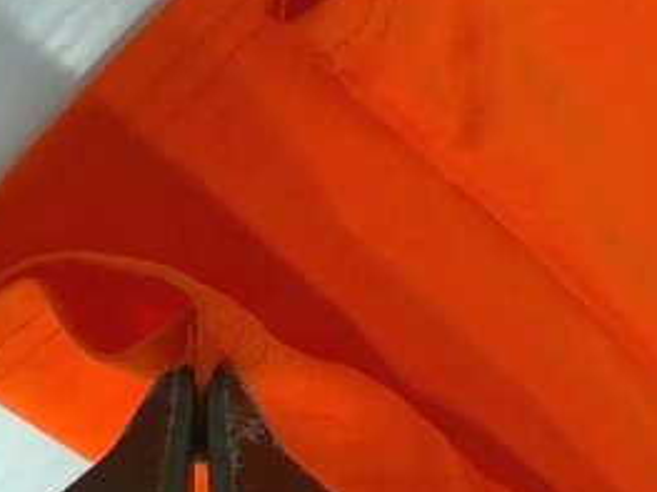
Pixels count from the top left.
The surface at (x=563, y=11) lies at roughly 21.9 centimetres from the camera.
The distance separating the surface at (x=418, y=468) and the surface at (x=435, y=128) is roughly 8.5 centimetres.
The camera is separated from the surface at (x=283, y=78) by 19.9 centimetres.
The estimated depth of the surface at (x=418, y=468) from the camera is 24.5 centimetres.
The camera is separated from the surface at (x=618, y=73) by 23.2 centimetres.
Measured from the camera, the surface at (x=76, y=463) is 22.0 centimetres away.
